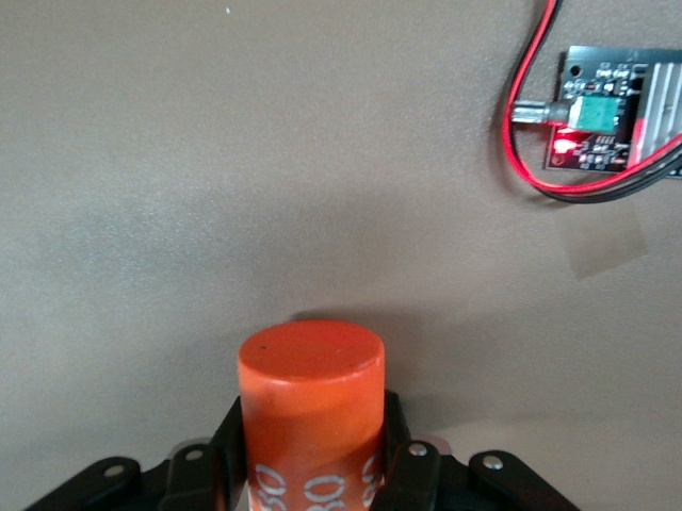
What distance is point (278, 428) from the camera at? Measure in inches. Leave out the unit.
4.5
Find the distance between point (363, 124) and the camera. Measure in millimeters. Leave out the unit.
134
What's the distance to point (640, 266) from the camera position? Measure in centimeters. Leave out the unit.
13.6
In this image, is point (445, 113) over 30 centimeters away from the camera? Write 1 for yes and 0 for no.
0
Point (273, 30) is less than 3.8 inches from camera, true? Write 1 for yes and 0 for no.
0
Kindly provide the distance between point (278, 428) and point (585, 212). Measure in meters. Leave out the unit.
0.117
